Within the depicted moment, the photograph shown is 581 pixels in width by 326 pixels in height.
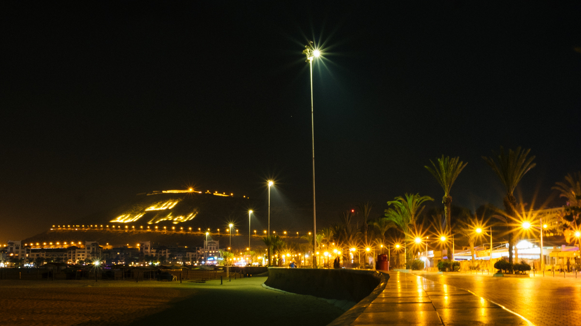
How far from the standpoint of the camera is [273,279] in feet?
132

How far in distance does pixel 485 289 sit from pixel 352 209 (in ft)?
144

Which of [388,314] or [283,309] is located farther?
[283,309]

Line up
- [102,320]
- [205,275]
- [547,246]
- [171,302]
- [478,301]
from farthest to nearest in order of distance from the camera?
[205,275]
[547,246]
[171,302]
[102,320]
[478,301]

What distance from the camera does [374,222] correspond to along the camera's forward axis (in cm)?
7590

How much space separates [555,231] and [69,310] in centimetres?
6656

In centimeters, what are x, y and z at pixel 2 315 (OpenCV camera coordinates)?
(-890, 473, 1716)

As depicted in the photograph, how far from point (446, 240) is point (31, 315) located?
37.0 meters

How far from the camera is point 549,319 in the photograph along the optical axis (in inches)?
363

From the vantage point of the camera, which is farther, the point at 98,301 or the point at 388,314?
the point at 98,301

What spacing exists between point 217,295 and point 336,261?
45.7ft

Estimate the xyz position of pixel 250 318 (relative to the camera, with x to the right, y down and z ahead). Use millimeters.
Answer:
(-1246, 4829, 17005)

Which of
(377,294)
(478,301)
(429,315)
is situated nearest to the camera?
(429,315)

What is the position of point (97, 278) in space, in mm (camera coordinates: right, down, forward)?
(-19903, 12023, 57260)

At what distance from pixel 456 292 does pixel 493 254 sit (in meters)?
42.3

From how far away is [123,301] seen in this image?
77.5 ft

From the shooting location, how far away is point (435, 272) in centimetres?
4383

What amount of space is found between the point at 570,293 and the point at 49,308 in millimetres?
17367

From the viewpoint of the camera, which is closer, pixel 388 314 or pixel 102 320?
pixel 388 314

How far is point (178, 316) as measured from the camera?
57.5 feet

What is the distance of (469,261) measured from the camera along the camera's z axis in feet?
167

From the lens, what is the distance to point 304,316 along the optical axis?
58.2 ft

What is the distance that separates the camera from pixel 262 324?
1530cm
